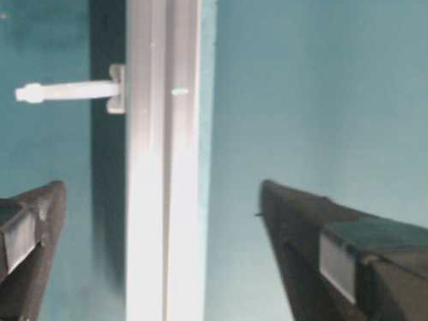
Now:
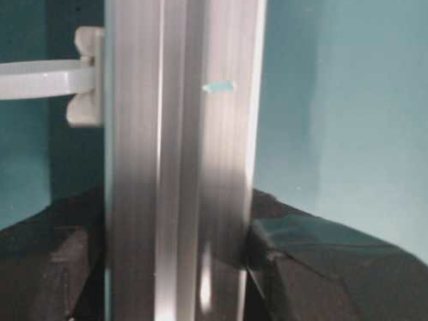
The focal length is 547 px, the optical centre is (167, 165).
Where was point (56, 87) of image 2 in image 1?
[101, 92]
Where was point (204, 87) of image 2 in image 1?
[173, 92]
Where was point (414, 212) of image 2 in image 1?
[309, 172]
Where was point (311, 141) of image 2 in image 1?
[244, 128]
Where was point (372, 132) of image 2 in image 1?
[279, 122]
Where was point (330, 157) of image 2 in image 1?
[255, 138]
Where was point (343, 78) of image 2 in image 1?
[260, 91]
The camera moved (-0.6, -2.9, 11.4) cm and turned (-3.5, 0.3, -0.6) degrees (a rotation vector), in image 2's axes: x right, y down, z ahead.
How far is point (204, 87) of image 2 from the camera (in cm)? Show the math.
Match in image 1: (173, 92)
Lens distortion: small
Without the rotation = (173, 92) rotated by (3.5, -0.3, 0.6) degrees = (171, 58)
Disparity in x = 171 - 204 = -33 px
Pixels from centre = 171 - 167 = 4 px
Depth = (focal length * move right - pixels from centre * move ahead) / disparity = (547 * (-0.6) - 4 * 11.4) / (-33) = (-328.2 - 45.6) / (-33) = -373.8 / (-33) = 11.3 cm
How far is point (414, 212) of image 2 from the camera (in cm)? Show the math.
Match in image 1: (309, 172)
Lens distortion: small
Without the rotation = (309, 172) rotated by (3.5, -0.3, 0.6) degrees = (306, 140)
Disparity in x = 306 - 414 = -108 px
Pixels from centre = 306 - 167 = 139 px
Depth = (focal length * move right - pixels from centre * move ahead) / disparity = (547 * (-0.6) - 139 * 11.4) / (-108) = (-328.2 - 1584.6) / (-108) = -1912.8 / (-108) = 17.7 cm
